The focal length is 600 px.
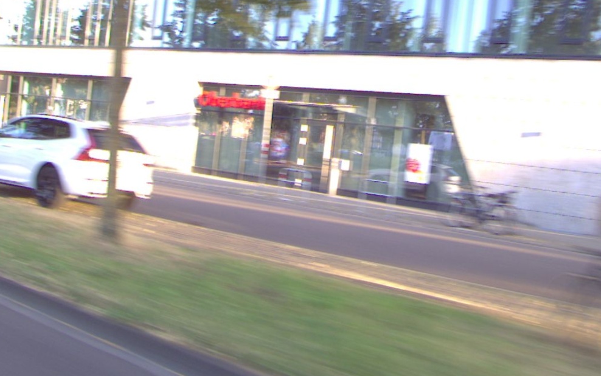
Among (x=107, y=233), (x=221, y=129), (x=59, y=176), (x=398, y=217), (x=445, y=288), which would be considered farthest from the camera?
(x=221, y=129)

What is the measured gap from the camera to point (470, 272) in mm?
9402

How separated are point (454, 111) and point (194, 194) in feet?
26.8

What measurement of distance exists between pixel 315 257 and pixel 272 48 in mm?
14058

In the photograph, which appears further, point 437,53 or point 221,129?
point 221,129

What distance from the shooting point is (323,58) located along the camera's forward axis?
67.9 feet

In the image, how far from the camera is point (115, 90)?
7.22 metres

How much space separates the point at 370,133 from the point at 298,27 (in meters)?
11.4

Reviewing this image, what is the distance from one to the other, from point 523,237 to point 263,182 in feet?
34.2

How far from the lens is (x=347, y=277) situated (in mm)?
7129

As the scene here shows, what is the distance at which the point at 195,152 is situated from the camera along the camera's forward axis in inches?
954

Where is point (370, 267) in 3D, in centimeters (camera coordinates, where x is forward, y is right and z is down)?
(886, 103, 112)

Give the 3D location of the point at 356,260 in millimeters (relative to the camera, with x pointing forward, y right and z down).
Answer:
(9354, 871, 1074)

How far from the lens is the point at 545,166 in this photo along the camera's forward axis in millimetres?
16966

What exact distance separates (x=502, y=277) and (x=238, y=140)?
15276mm

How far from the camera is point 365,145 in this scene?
20.5 metres

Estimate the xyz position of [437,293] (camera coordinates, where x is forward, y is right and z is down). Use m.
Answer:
(7.51, 1.71, 1.26)

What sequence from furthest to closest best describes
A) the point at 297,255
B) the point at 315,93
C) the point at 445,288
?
the point at 315,93
the point at 297,255
the point at 445,288

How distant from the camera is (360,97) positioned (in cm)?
2037

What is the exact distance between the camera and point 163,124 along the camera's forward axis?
24.5 metres

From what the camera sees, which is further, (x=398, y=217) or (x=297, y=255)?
(x=398, y=217)

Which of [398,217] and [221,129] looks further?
[221,129]

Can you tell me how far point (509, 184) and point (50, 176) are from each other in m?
12.5
